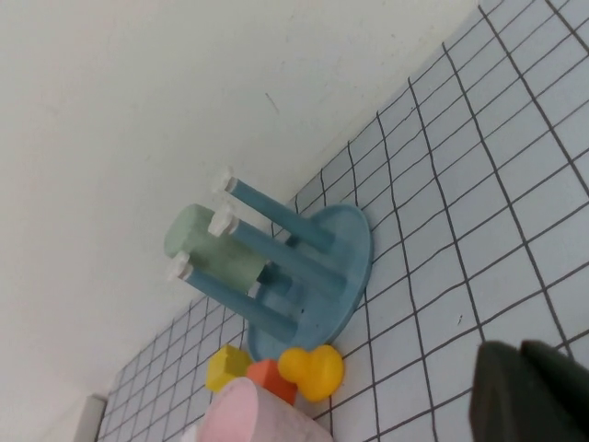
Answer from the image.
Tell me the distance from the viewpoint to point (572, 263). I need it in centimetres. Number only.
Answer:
31.4
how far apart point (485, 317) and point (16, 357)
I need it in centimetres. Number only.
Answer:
76.0
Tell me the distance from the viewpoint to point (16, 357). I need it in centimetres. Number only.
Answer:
86.1
